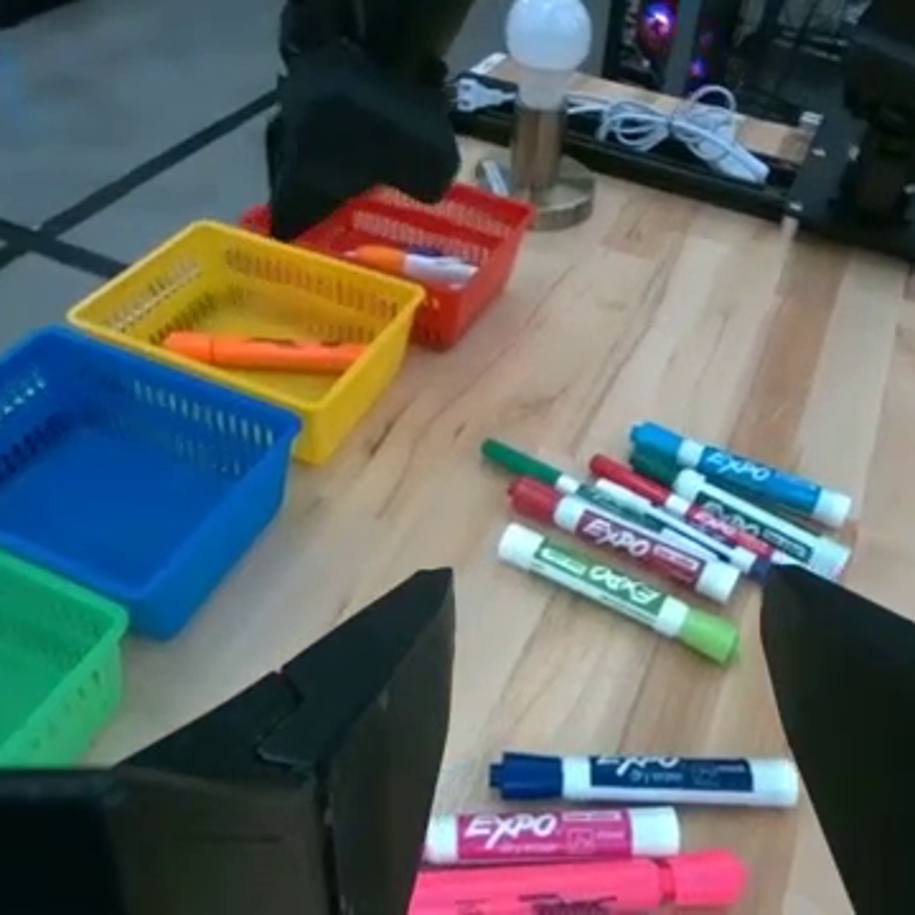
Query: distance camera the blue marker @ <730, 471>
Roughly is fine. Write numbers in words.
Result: Forty-four centimetres
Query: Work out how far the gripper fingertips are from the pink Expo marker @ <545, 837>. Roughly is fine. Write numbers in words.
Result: Twenty-two centimetres
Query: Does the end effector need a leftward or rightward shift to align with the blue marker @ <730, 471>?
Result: Right
